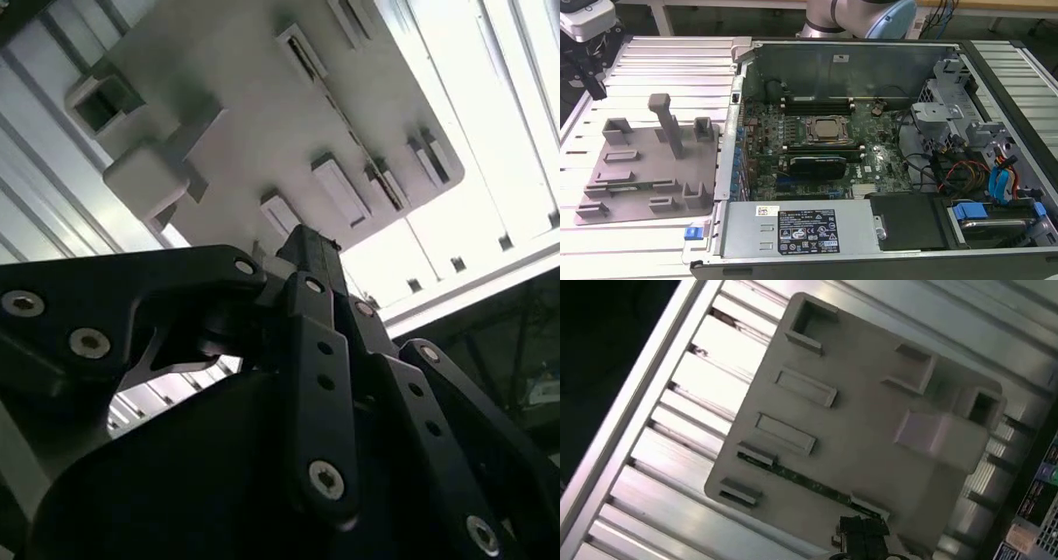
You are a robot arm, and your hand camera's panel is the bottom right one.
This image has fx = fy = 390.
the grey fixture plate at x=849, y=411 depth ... 35.3 cm
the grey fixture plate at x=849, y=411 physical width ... 21.7 cm
